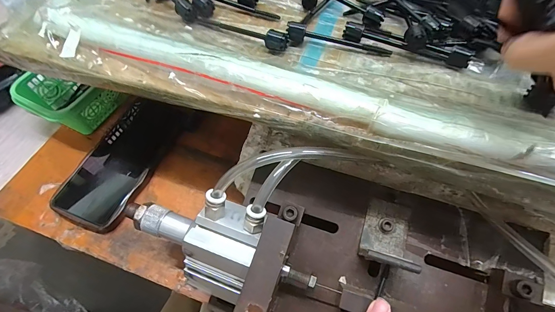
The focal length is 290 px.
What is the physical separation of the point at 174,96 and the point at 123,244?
172 millimetres

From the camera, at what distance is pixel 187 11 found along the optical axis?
254 mm

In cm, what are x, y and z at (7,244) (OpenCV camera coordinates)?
(-91.9, 30.0, 100.2)

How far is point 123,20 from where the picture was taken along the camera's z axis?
25.2 centimetres

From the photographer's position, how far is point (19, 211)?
1.043 ft

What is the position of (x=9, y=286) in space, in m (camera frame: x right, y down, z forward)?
(-0.538, 0.262, 0.591)

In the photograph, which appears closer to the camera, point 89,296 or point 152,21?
point 152,21

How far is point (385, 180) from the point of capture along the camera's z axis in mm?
278

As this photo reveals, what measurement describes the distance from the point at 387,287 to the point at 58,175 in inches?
14.44

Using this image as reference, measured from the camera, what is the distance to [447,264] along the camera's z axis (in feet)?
0.786

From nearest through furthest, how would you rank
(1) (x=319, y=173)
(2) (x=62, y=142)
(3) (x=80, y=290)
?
(1) (x=319, y=173) < (2) (x=62, y=142) < (3) (x=80, y=290)

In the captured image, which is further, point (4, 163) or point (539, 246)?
point (4, 163)

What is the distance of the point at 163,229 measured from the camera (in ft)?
0.775

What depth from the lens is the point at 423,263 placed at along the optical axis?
24.2cm

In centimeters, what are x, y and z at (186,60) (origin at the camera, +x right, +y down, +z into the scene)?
(-6.8, -7.2, 22.0)

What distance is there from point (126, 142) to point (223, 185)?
0.266 metres

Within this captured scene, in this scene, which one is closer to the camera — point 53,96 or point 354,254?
point 354,254

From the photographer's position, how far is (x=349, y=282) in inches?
9.61

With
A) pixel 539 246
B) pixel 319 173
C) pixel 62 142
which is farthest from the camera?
pixel 62 142

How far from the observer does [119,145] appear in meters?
0.398

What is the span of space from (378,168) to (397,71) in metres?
0.092

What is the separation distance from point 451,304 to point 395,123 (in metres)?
0.159

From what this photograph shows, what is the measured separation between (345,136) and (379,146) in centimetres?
2.4
